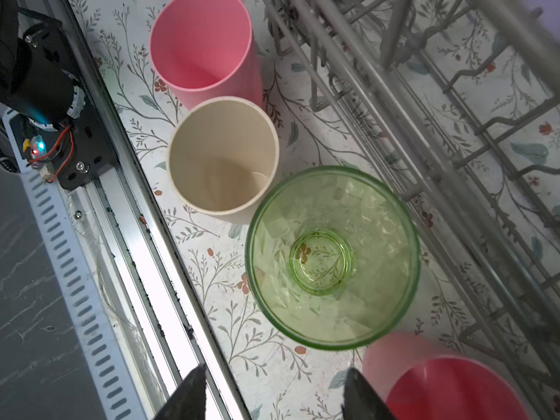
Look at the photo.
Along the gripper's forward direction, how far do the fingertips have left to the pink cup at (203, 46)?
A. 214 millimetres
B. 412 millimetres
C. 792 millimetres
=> A
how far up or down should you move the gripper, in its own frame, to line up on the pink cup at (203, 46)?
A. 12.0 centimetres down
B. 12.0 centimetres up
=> B
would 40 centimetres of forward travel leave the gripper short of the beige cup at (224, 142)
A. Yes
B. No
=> B
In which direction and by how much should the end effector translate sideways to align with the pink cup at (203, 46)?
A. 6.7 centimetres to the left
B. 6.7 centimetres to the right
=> A
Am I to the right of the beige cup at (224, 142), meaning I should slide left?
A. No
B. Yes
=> B
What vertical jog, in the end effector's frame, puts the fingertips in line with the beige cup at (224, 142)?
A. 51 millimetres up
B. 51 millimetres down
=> A
